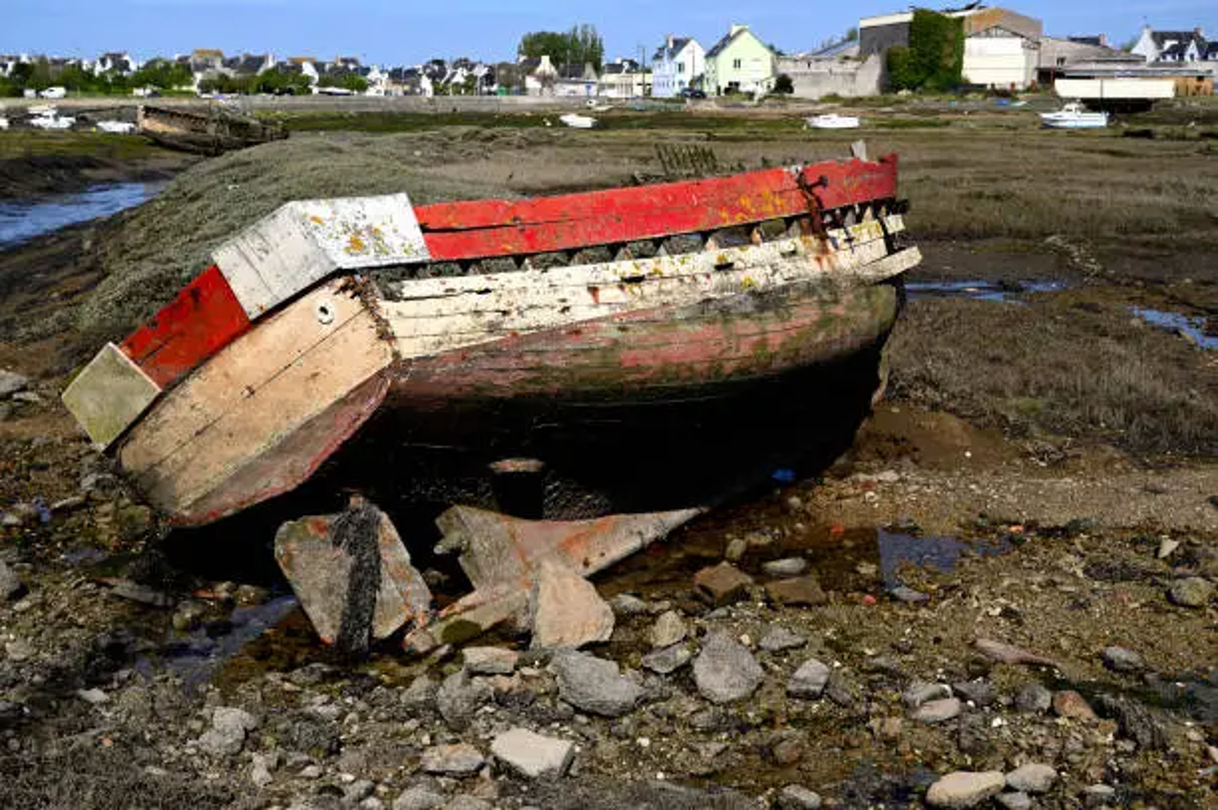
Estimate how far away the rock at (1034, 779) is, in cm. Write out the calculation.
Endpoints: (1006, 775), (1055, 779)
Physical size ≈ 20.2 cm
Apparent size = √((1055 - 1006)² + (779 - 775)²) = 49 px
Focal length ≈ 1150 px
Depth = focal length · physical size / apparent size = 1150 · 20.2 / 49 = 474.1 cm
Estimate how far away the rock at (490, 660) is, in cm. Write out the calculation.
Endpoints: (462, 659), (519, 659)
Physical size ≈ 28.2 cm
Apparent size = 519 - 462 = 57 px
Depth = focal length · physical size / apparent size = 1150 · 28.2 / 57 = 568.9 cm
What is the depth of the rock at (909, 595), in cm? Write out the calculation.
Endpoints: (890, 588), (926, 601)
Physical size ≈ 21.8 cm
Apparent size = √((926 - 890)² + (601 - 588)²) = 38 px
Depth = focal length · physical size / apparent size = 1150 · 21.8 / 38 = 659.7 cm
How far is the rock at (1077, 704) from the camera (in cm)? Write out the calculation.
Endpoints: (1052, 706), (1097, 716)
Physical size ≈ 21.2 cm
Apparent size = √((1097 - 1052)² + (716 - 706)²) = 46 px
Depth = focal length · physical size / apparent size = 1150 · 21.2 / 46 = 530.0 cm
